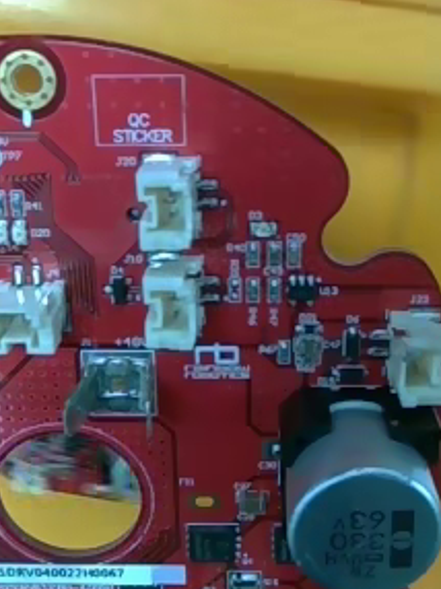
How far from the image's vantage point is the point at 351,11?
0.15m

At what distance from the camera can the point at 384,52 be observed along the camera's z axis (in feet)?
0.52

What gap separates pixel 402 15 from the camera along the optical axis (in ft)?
0.51

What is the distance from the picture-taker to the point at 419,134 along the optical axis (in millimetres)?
224

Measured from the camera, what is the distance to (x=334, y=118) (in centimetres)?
21.7

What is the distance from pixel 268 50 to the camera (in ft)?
0.51

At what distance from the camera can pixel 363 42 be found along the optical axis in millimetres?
157

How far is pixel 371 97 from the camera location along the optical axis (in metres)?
0.18

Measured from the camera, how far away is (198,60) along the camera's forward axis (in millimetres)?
155
